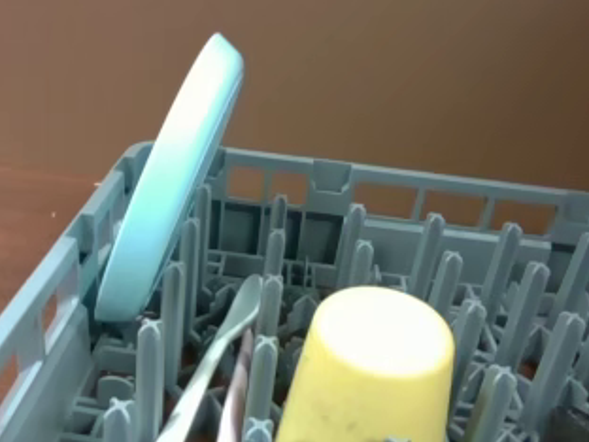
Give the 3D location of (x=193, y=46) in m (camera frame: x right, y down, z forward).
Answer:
(-0.094, -0.162, 0.560)

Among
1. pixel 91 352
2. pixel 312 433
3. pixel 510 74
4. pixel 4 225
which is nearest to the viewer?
pixel 312 433

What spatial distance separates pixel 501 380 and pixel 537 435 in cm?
7.3

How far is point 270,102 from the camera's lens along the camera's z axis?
1.910 feet

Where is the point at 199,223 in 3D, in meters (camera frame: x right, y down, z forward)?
(-0.068, 0.002, 0.432)

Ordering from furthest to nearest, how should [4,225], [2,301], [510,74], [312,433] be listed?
[510,74], [4,225], [2,301], [312,433]

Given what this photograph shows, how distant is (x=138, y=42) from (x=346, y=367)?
1.403 ft

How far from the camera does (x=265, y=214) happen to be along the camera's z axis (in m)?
0.473

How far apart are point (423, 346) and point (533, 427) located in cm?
15.1

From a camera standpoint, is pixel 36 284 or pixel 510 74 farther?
pixel 510 74

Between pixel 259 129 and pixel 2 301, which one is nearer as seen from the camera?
pixel 2 301

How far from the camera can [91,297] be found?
0.341m

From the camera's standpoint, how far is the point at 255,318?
34.9cm

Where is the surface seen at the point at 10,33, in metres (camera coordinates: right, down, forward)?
(-0.271, -0.179, 0.560)

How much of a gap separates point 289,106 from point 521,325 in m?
0.297

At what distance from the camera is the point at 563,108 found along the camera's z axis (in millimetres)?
577

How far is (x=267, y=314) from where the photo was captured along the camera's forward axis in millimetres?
384

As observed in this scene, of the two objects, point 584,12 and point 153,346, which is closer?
point 153,346

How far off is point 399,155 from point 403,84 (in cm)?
7.0

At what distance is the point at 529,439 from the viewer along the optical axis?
1.141 ft

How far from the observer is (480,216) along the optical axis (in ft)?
1.574

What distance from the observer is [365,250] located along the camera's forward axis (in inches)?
17.89

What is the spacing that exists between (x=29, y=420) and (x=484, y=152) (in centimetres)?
47.3
